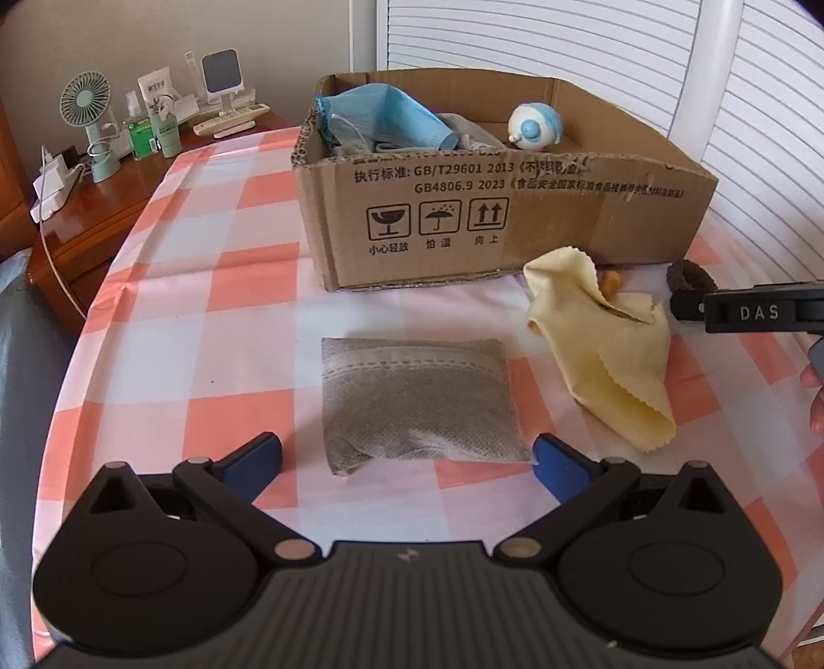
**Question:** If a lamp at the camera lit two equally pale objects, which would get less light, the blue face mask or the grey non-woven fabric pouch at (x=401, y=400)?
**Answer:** The blue face mask

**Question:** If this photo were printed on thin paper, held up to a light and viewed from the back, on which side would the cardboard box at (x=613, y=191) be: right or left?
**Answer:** Left

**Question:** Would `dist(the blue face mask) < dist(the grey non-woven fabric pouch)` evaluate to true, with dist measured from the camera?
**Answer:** No

